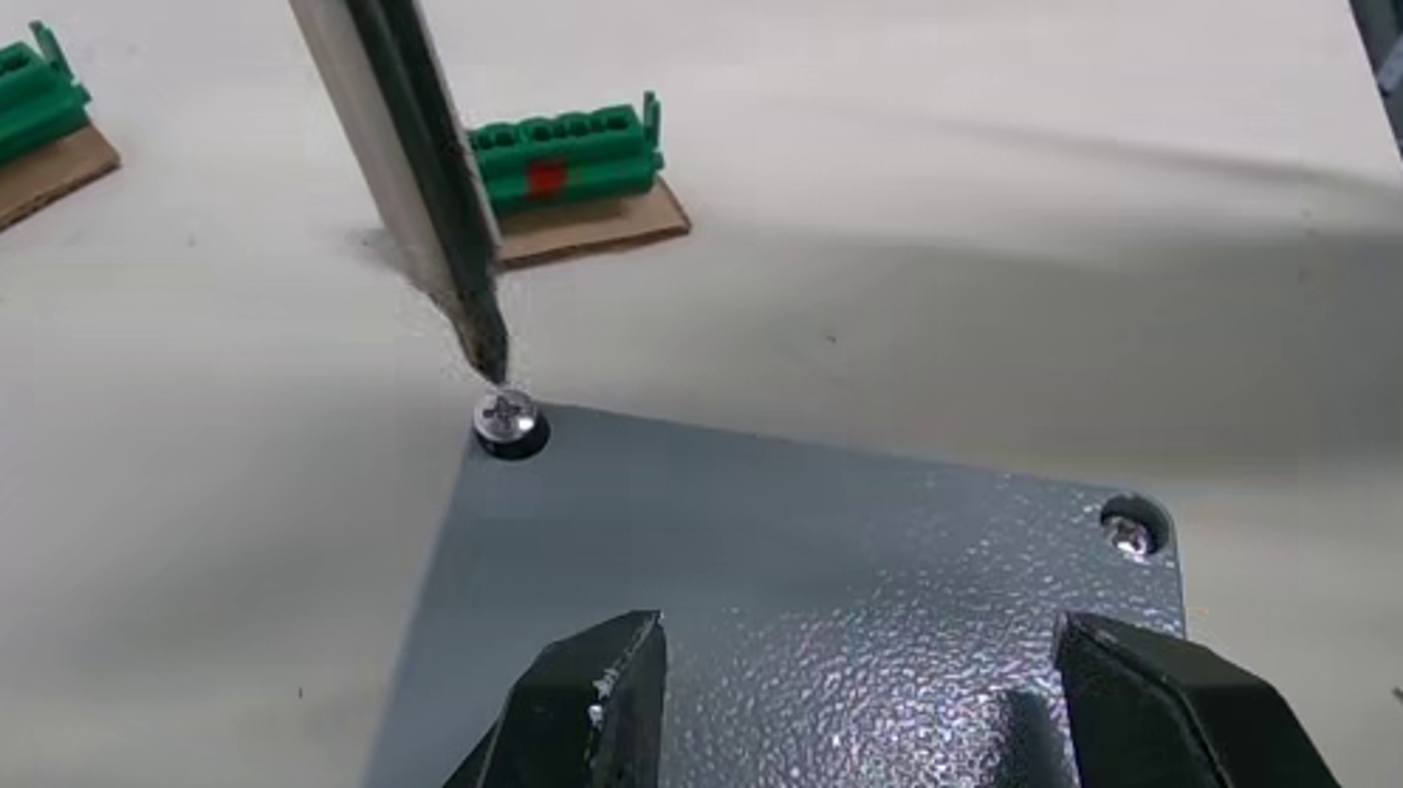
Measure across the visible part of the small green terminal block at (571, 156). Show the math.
True size ≈ 1.5 cm
Endpoints: (563, 113), (579, 199)
Apparent size = sqrt((579 - 563)^2 + (199 - 113)^2) = 87 px
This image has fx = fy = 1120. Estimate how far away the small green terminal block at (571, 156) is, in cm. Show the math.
Distance = focal length * true size / apparent size = 1120 * 1.5 / 87 = 19.3 cm
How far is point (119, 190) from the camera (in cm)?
20.7
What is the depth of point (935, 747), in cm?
10.2
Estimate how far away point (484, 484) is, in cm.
11.3
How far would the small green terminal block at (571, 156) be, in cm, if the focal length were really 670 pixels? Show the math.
Distance = focal length * true size / apparent size = 670 * 1.5 / 87 = 11.6 cm
